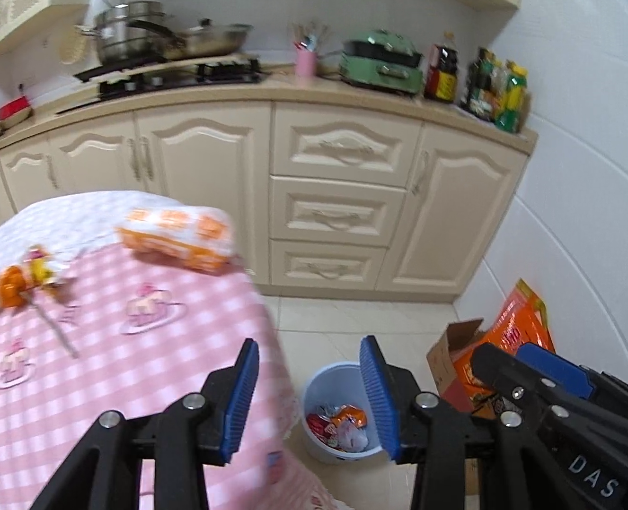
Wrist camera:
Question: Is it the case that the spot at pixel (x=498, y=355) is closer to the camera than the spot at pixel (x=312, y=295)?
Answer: Yep

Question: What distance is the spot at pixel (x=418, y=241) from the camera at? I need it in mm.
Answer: It's roughly 975mm from the lens.

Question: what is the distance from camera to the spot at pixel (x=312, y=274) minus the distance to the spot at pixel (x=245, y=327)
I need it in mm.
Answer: 865mm more distance.

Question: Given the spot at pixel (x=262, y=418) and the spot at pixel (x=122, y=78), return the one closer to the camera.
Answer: The closer one is the spot at pixel (x=262, y=418).

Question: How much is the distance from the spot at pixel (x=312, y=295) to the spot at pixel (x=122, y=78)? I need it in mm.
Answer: 1127mm

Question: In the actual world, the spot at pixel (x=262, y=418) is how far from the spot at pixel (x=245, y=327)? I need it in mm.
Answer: About 71mm.

